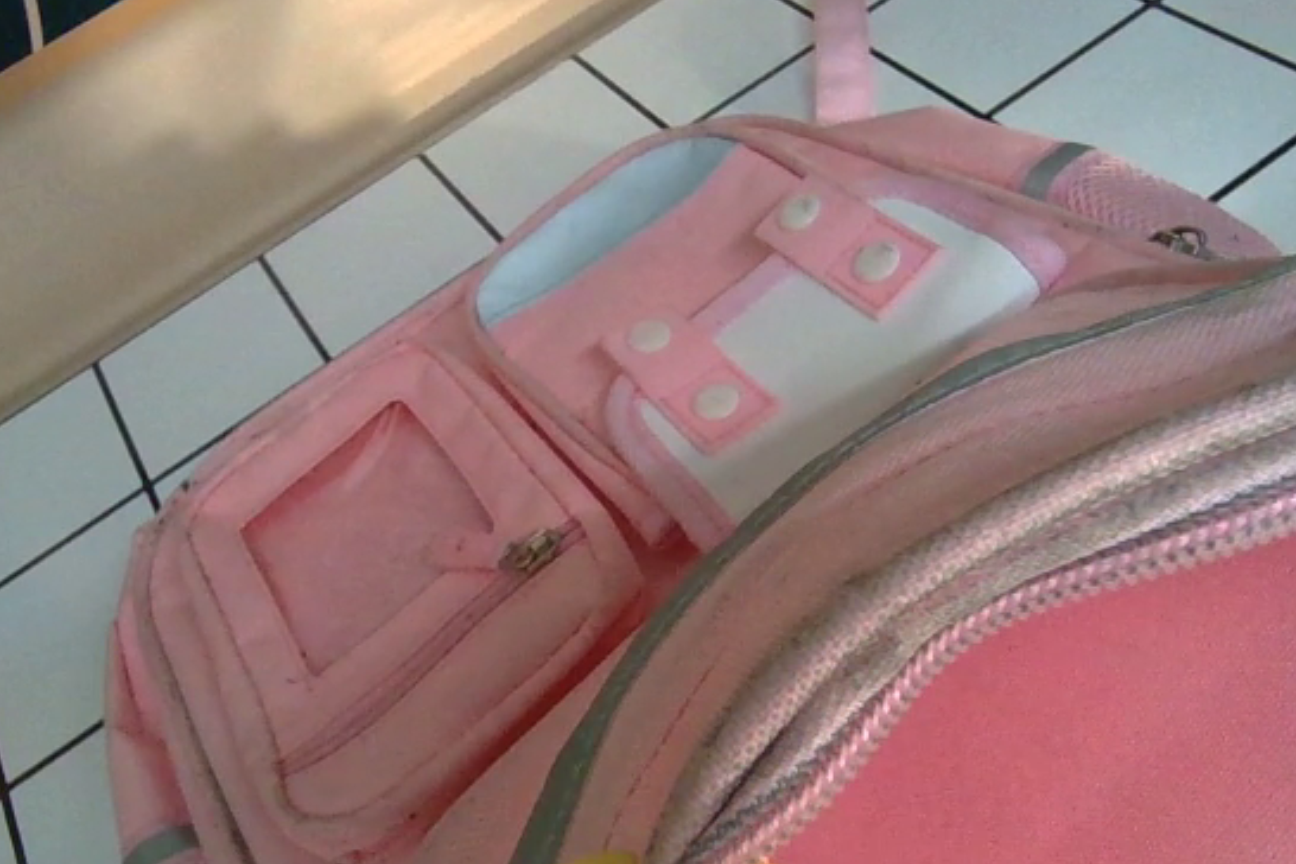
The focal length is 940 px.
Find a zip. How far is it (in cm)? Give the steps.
Position in the image: (532, 554)
Edge pixels: (281, 775), (571, 519)
Apparent size = sqrt((571 - 281)^2 + (775 - 519)^2) = 387 px
Actual size ≈ 10.4 cm
Depth = focal length * actual size / apparent size = 940 * 10.4 / 387 = 25.3 cm
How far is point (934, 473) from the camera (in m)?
0.099
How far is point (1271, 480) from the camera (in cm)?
7.9
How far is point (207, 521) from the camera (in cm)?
30.2
